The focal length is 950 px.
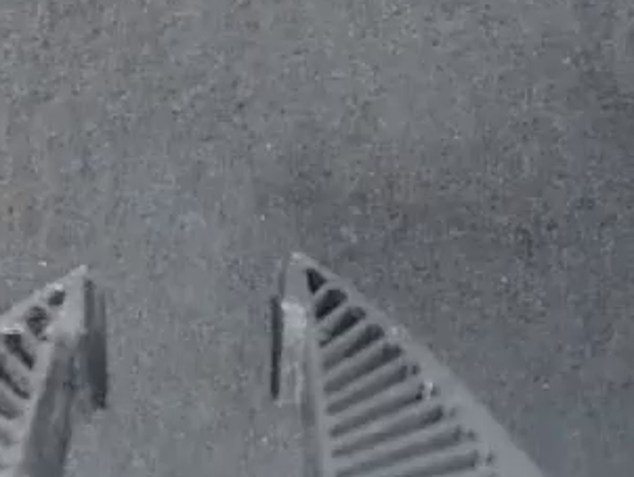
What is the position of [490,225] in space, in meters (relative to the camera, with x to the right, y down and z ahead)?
(0.033, -0.003, 0.193)

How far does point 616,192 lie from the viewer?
196mm

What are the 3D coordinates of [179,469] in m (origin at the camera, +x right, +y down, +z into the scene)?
(-0.026, 0.043, 0.179)

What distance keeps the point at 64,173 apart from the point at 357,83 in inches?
2.45

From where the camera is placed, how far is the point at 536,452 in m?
0.187

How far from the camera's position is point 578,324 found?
0.629 ft

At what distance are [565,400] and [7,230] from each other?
0.112 metres

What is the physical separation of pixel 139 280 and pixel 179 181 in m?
0.021

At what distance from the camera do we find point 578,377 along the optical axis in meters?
0.190

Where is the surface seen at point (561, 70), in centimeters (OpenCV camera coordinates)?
(4.9, -3.4, 19.9)

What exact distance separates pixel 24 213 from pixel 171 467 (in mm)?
57

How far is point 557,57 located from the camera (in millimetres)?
199

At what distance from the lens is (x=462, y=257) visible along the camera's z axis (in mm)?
191

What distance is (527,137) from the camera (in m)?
0.196

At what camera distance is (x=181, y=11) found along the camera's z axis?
0.633 ft

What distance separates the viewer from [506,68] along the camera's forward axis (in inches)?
7.79

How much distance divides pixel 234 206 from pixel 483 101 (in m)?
0.055

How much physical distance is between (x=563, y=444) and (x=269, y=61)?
9.2 centimetres
